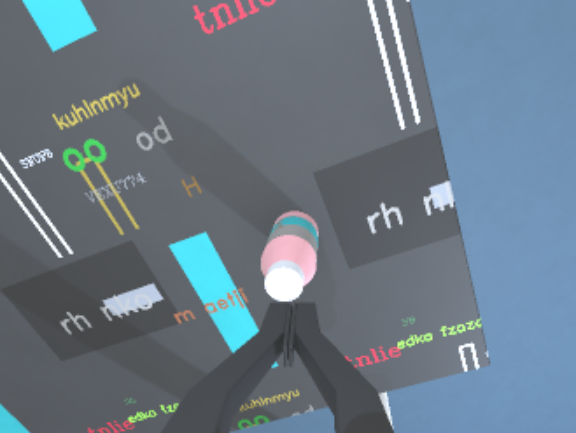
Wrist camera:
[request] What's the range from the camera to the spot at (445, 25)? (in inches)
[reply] 40.7
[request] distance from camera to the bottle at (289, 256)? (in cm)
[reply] 29.3
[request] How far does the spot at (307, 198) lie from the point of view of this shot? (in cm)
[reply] 37.3
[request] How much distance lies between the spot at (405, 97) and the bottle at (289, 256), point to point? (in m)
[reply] 0.176
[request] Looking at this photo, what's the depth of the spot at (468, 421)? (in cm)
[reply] 146.8
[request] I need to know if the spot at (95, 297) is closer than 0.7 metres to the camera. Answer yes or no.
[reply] yes
